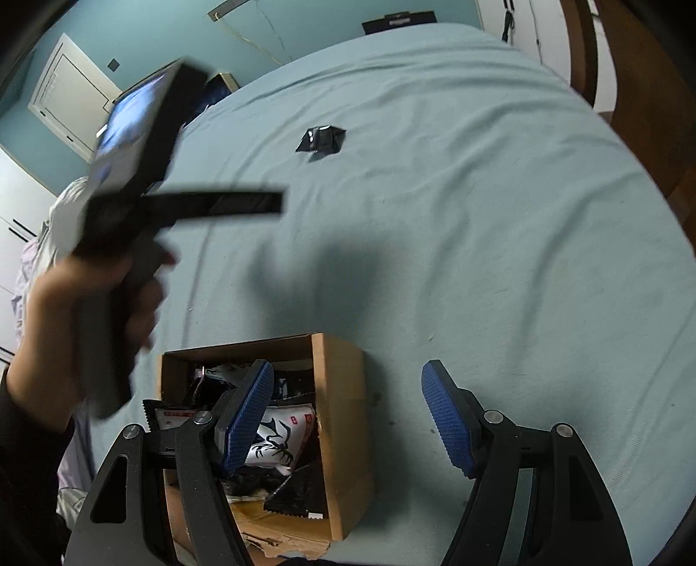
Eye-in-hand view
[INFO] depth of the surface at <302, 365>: 21.0 cm.
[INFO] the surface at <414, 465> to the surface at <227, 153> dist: 57.6 cm.
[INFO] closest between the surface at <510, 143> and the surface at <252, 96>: The surface at <510, 143>.
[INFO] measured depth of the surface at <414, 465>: 16.5 cm.
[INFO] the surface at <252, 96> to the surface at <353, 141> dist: 52.3 cm.
